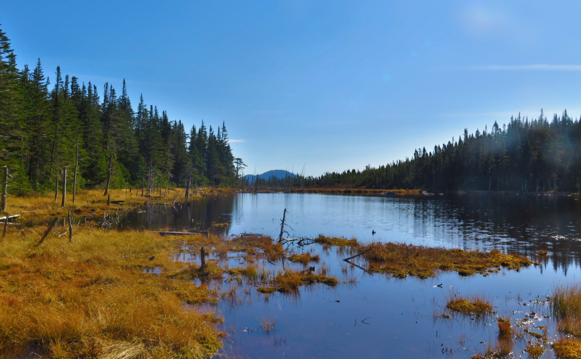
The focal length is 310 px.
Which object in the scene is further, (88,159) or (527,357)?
(88,159)

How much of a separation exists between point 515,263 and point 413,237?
10924 mm

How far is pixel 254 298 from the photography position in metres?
12.8

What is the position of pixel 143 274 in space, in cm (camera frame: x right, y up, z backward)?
(-674, -436, -1424)

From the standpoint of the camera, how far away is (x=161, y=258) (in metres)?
17.4

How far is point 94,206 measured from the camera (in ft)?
138

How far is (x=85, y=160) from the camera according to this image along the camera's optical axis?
2119 inches

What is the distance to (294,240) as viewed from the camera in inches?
1033

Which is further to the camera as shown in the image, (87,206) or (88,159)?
(88,159)

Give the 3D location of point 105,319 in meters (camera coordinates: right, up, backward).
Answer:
(-4.88, -3.70, -8.20)

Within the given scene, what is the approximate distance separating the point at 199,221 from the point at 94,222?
10.8m

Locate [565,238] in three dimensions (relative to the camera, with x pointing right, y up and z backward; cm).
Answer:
(2472, -529, -2794)

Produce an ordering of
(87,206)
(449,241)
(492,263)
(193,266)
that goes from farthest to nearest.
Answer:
(87,206) > (449,241) > (492,263) > (193,266)

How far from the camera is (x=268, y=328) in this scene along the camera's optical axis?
10102 mm

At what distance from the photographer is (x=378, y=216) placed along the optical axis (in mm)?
47281

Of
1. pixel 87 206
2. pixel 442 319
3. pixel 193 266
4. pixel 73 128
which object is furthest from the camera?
pixel 73 128

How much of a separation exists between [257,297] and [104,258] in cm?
879

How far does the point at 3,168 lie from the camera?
30.7 metres

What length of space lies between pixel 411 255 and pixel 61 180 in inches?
1828

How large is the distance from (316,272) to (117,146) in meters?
63.3

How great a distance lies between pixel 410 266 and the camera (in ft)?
60.0

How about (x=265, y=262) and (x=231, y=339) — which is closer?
(x=231, y=339)

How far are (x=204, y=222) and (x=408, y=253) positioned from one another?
23345 mm
